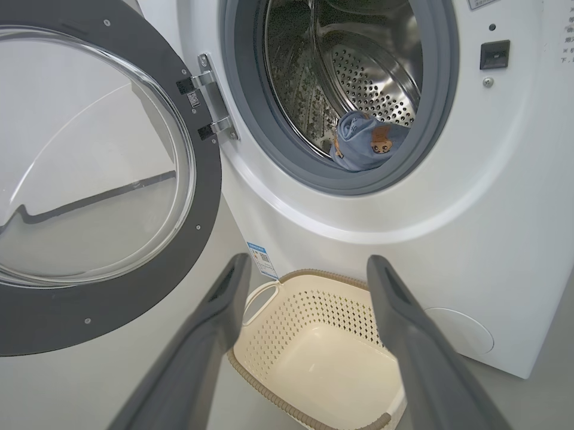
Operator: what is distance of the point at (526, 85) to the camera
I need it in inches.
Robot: 8.6in
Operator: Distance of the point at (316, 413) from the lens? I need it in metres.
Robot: 0.455m
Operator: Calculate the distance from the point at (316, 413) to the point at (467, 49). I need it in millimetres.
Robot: 519mm
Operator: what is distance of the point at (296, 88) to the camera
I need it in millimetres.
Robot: 596mm
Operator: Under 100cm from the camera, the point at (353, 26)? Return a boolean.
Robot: True
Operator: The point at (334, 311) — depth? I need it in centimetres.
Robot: 54.5cm
